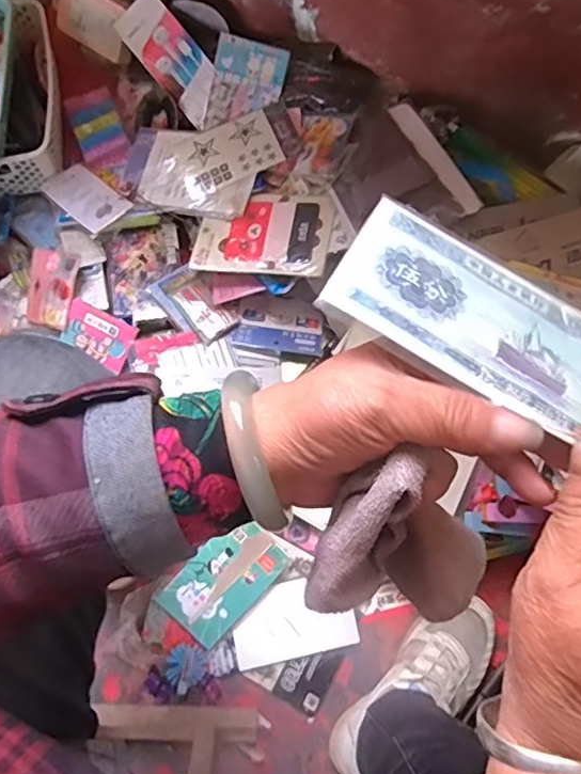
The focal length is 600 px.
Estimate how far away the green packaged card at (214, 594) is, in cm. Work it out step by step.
Edge pixels: (267, 533), (179, 625)
True size ≈ 15.3 cm
Size in the image = √((267 - 179)² + (625 - 533)²) = 127 px
Distance = focal length · true size / size in the image = 600 · 15.3 / 127 = 72.3 cm
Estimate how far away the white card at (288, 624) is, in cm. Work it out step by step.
Edge pixels: (233, 640), (354, 611)
True size ≈ 15.1 cm
Size in the image = √((354 - 233)² + (640 - 611)²) = 124 px
Distance = focal length · true size / size in the image = 600 · 15.1 / 124 = 73.1 cm
